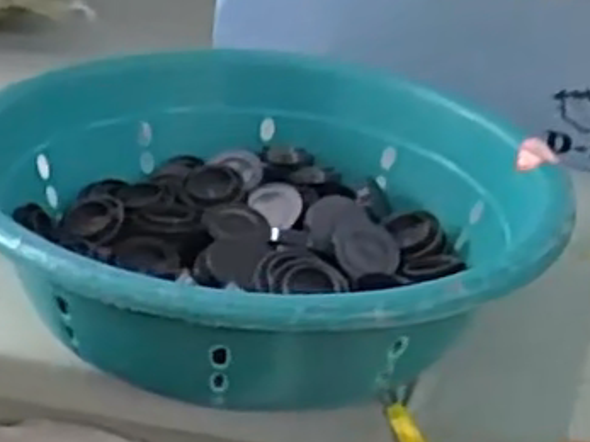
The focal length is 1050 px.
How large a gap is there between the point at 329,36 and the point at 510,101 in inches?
4.89

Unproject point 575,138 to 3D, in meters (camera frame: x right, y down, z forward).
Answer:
(0.171, -0.050, 0.677)

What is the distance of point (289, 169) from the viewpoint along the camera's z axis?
1.863ft

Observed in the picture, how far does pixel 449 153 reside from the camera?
518 millimetres

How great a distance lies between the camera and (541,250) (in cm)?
41.7

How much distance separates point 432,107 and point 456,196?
0.158 ft

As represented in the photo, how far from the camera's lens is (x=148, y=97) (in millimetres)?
530

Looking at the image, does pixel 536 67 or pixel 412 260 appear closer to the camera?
pixel 412 260

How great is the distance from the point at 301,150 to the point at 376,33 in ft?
0.486

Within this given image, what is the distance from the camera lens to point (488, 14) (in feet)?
2.144

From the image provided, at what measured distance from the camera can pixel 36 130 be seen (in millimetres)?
497

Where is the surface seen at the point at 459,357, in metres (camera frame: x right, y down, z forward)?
(0.073, 0.062, 0.479)

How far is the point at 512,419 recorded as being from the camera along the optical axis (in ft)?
1.513

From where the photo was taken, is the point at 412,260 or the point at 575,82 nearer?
the point at 412,260

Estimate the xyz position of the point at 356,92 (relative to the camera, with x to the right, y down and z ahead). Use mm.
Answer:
(29, -62, 527)

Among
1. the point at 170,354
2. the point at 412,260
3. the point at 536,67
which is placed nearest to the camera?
the point at 170,354

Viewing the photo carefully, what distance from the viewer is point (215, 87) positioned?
1.743 feet

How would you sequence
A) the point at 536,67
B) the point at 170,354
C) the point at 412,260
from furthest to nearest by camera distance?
1. the point at 536,67
2. the point at 412,260
3. the point at 170,354

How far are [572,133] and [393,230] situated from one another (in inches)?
8.13

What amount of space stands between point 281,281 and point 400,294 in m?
0.094

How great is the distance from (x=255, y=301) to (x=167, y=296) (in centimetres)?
3.1

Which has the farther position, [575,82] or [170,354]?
[575,82]

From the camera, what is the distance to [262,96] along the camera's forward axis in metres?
0.539
